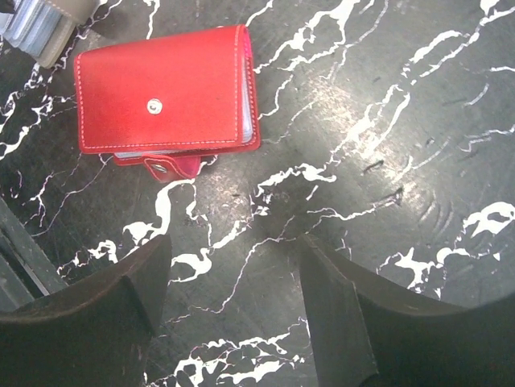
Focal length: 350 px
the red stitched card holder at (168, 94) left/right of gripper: left
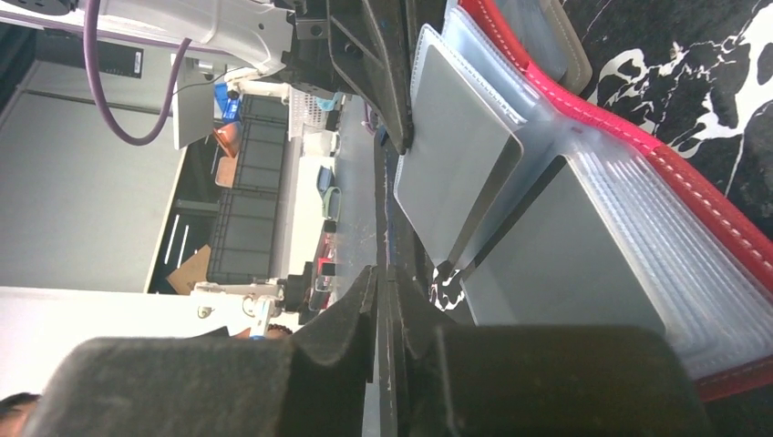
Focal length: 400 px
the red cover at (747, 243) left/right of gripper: right
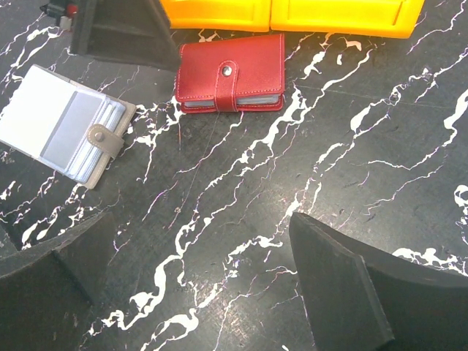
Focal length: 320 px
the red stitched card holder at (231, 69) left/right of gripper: right
